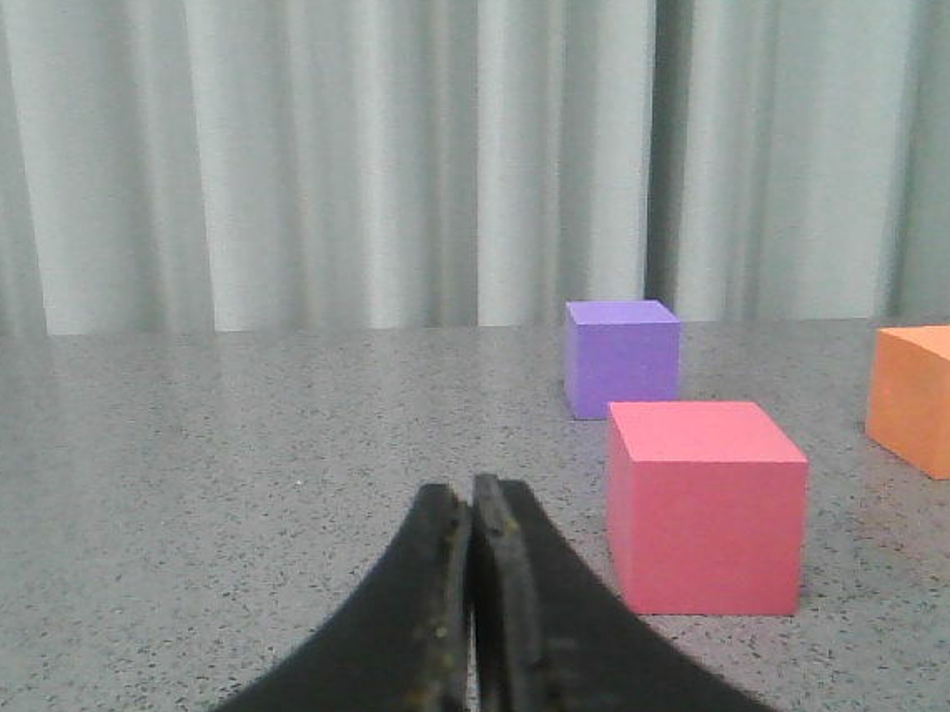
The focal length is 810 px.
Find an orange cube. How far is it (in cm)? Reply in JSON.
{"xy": [935, 383], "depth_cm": 39.7}
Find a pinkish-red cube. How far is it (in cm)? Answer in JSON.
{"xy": [706, 474], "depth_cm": 28.2}
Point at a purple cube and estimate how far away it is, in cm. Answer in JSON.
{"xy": [621, 345], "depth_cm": 47.7}
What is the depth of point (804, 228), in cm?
72.6
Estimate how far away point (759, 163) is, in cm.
72.3
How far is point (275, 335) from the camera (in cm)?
70.8
